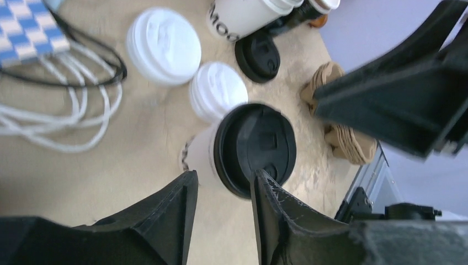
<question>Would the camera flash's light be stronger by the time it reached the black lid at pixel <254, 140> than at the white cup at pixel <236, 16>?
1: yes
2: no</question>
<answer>1</answer>
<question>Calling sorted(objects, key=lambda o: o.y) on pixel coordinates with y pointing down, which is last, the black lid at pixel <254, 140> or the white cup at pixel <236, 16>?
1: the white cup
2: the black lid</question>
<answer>2</answer>
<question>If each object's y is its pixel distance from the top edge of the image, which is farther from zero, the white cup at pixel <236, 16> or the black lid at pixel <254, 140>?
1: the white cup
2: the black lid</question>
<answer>2</answer>
